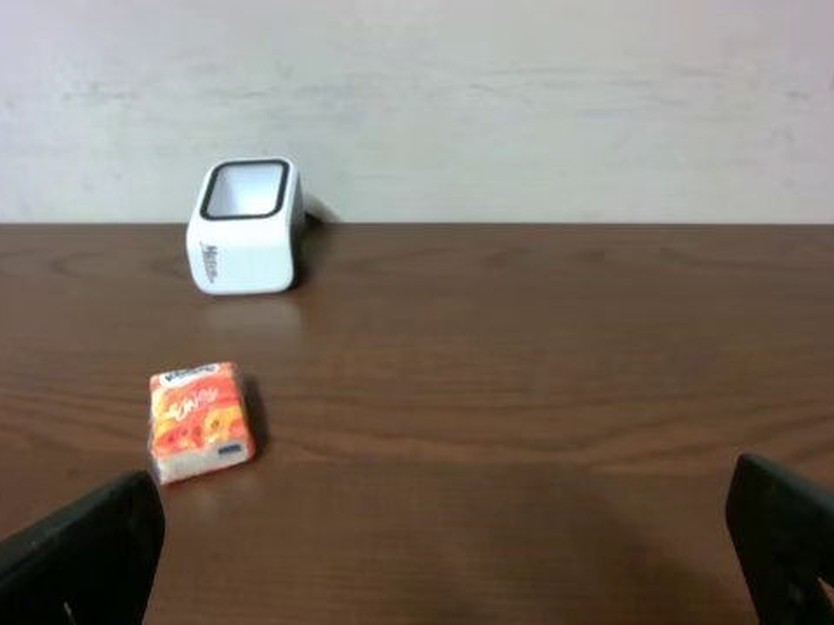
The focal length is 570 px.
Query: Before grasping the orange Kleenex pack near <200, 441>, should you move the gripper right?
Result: No.
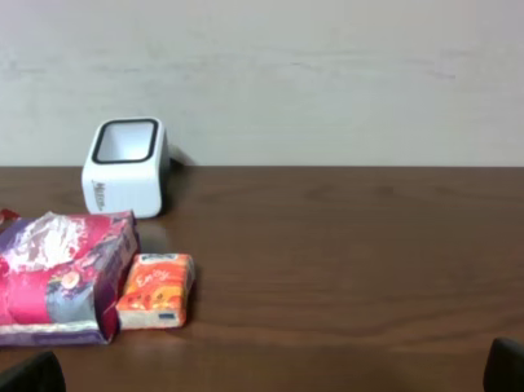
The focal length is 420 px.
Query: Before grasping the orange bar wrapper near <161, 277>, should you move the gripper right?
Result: No.
